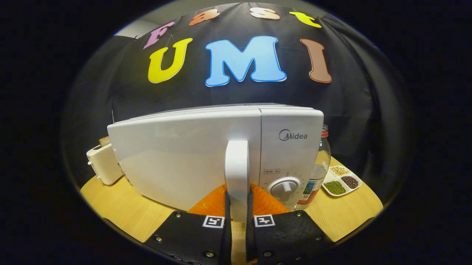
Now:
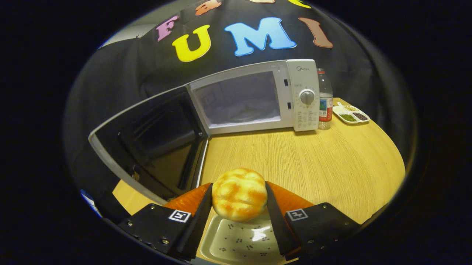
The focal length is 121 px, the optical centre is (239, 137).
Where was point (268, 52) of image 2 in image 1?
[247, 85]
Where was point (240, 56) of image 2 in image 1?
[211, 86]
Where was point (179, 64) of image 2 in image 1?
[146, 84]
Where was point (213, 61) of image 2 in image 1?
[178, 88]
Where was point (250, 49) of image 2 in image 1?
[226, 78]
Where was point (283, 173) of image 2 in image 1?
out of view
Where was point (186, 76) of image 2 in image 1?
[148, 100]
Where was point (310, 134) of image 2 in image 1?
hidden
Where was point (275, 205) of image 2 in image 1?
on the gripper
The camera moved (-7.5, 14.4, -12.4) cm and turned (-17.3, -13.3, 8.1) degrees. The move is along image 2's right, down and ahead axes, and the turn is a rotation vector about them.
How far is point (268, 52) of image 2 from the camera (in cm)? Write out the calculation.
Same point in image 1: (247, 85)
Lens distortion: too large to triangulate
Estimated depth ≈ 46.6 cm
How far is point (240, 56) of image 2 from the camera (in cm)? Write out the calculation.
Same point in image 1: (211, 86)
Lens distortion: too large to triangulate
Estimated depth ≈ 52.7 cm
